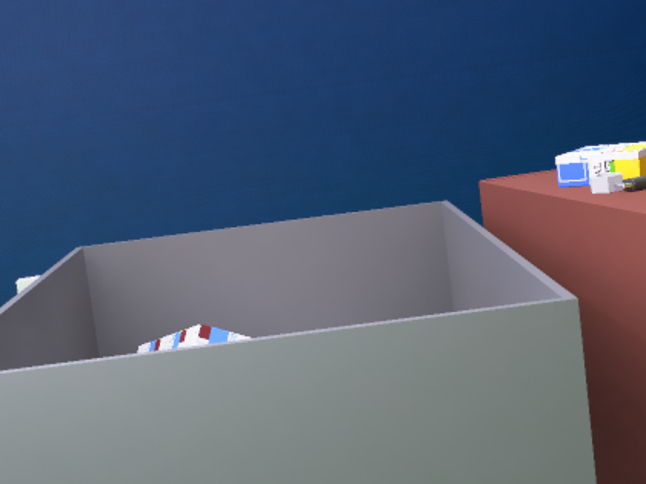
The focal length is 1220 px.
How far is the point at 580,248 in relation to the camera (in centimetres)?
98.1

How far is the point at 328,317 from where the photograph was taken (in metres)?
1.32

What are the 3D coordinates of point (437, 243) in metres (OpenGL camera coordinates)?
(0.124, -0.002, -1.314)

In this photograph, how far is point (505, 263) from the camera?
3.043 feet

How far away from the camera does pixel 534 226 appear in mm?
1080

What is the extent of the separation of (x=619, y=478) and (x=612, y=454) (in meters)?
0.02

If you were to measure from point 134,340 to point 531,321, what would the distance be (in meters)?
0.68

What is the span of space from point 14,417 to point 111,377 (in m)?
0.06

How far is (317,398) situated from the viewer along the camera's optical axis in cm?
72.4

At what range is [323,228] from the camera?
1.31 m

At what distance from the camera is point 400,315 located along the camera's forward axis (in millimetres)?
1323

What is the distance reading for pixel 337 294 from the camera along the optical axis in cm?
131.8

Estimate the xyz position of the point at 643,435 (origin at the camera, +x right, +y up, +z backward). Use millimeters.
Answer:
(241, -146, -914)
